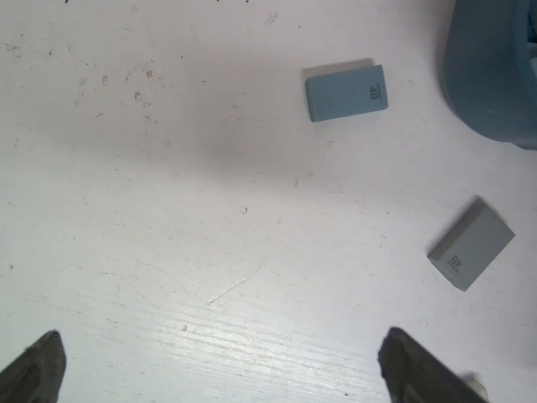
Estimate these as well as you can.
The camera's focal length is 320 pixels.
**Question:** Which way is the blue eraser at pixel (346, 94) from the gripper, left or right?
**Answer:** right

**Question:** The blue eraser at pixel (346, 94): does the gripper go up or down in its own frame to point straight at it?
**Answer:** up

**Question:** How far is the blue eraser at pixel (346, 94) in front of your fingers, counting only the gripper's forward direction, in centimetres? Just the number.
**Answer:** 12.3

